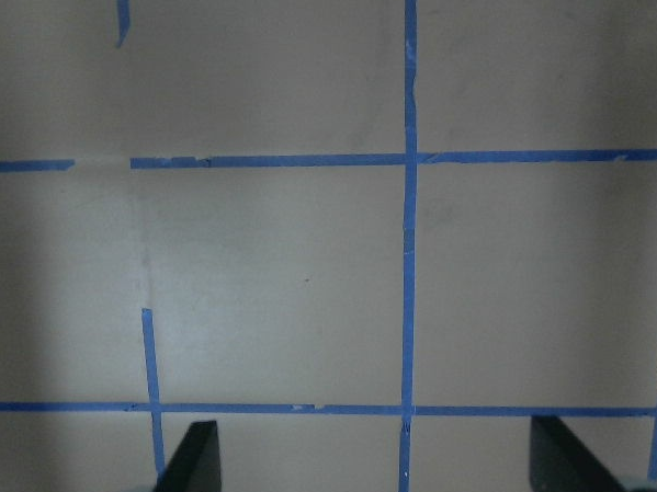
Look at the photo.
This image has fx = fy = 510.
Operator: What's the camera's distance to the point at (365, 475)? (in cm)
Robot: 50.5 centimetres
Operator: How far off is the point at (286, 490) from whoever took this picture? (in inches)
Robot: 20.2 inches
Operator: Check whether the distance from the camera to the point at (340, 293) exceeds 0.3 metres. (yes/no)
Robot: Yes
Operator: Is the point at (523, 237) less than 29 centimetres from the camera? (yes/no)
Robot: No
